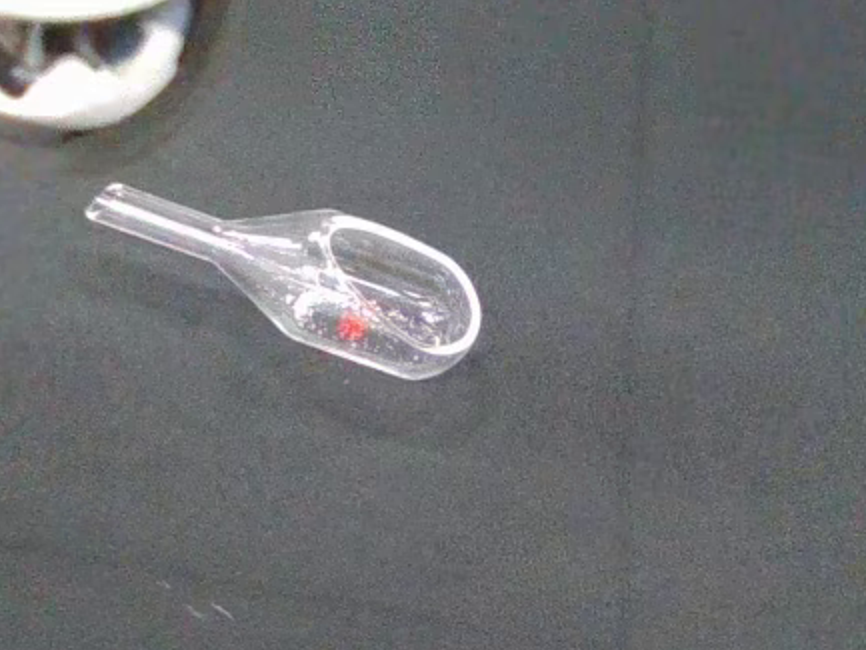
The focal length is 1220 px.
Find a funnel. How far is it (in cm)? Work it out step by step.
Pixel: (349, 287)
Endpoints: (95, 199), (477, 331)
Apparent span = sqrt((477 - 95)^2 + (331 - 199)^2) = 404 px
Actual span ≈ 11.2 cm
Distance = focal length * actual span / apparent span = 1220 * 11.2 / 404 = 33.8 cm
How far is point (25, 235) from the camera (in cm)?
32.8
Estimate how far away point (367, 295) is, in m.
0.325
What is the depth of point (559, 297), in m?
0.359
